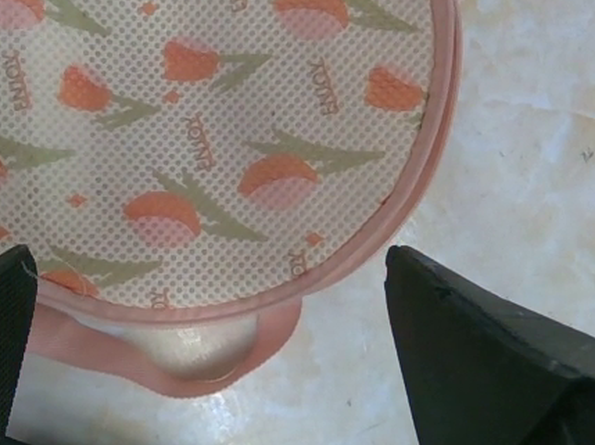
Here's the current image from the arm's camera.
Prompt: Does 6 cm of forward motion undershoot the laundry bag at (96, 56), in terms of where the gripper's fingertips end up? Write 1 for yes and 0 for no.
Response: 1

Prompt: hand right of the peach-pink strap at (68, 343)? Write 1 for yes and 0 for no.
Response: 1

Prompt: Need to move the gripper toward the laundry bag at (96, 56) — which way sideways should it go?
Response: left

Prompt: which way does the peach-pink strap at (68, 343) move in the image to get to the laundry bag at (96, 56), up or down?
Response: up

